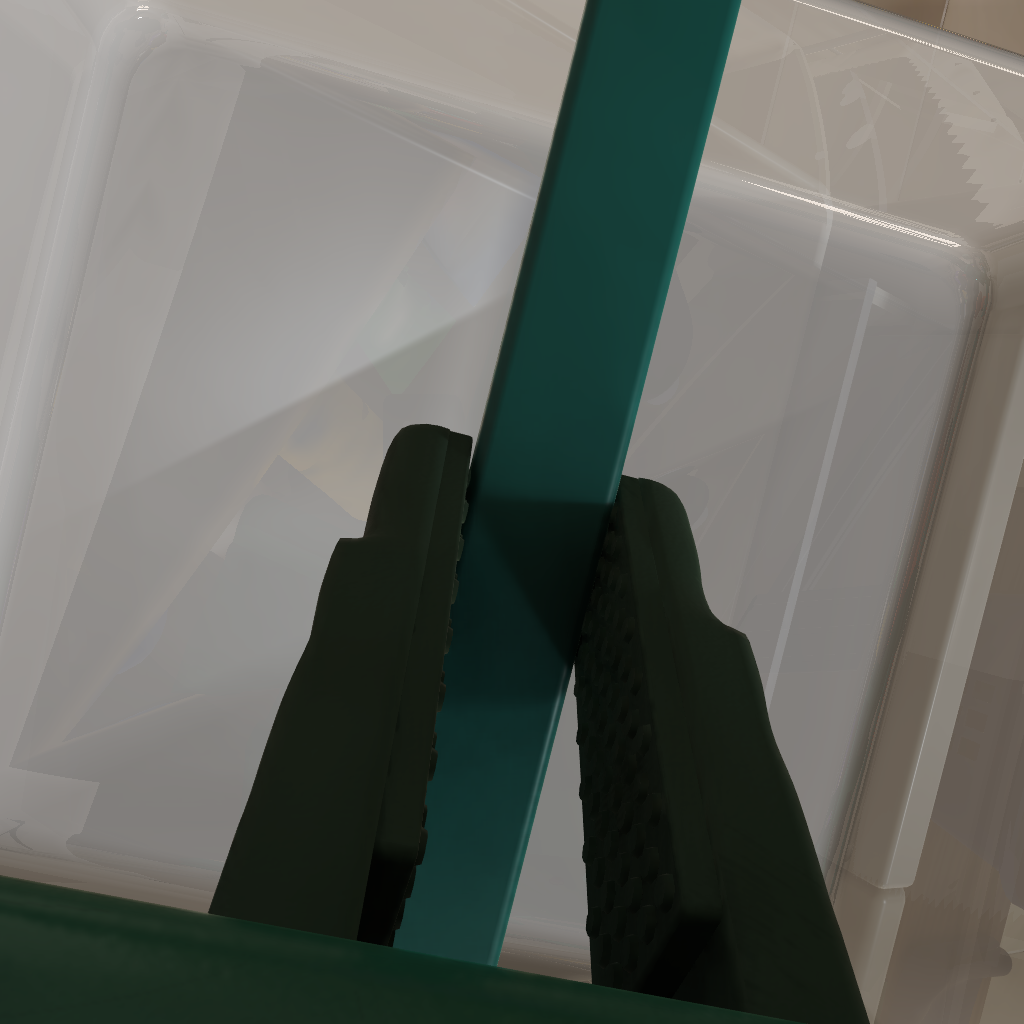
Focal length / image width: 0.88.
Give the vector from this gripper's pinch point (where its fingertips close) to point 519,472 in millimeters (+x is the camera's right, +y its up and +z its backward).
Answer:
(-1, -2, 27)

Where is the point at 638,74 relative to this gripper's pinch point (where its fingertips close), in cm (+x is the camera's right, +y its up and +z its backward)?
(1.4, 5.0, 2.8)

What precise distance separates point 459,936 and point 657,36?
0.400ft

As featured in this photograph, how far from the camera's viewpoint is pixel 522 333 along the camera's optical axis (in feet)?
0.39

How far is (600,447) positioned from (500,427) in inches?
0.53

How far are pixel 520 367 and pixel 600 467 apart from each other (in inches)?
0.67

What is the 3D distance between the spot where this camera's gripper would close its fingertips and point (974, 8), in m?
1.66

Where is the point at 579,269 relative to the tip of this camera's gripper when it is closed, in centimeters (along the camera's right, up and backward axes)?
(0.7, 2.5, 2.7)

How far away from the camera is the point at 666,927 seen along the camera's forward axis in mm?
71

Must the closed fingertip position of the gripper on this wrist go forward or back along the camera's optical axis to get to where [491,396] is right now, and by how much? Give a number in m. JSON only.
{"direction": "back", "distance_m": 0.027}

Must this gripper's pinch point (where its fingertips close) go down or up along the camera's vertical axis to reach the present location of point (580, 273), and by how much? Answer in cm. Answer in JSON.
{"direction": "up", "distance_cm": 2.4}

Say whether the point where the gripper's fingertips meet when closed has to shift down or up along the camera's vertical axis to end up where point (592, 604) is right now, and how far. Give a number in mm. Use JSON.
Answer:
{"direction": "down", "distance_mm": 19}

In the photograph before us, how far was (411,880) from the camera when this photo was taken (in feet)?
0.23

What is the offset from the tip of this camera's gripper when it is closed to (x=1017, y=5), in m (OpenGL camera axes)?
(0.820, 0.817, -1.328)

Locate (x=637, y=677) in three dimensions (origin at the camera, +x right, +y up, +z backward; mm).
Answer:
(13, -17, -93)

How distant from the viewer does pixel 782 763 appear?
0.09m

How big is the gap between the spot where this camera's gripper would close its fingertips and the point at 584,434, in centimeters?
2.7

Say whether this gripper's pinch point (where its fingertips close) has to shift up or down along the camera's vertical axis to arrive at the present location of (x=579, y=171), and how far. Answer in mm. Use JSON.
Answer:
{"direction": "up", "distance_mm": 37}

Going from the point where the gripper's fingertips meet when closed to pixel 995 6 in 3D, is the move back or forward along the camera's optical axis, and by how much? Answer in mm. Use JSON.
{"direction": "forward", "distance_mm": 1298}

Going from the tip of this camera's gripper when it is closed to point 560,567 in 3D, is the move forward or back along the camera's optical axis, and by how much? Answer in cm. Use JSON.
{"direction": "back", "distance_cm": 2.6}
